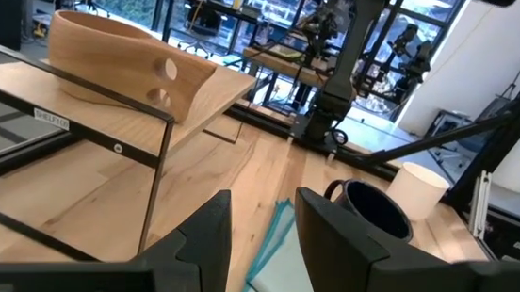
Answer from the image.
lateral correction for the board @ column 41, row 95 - Left.
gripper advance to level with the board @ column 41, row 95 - 17 centimeters.
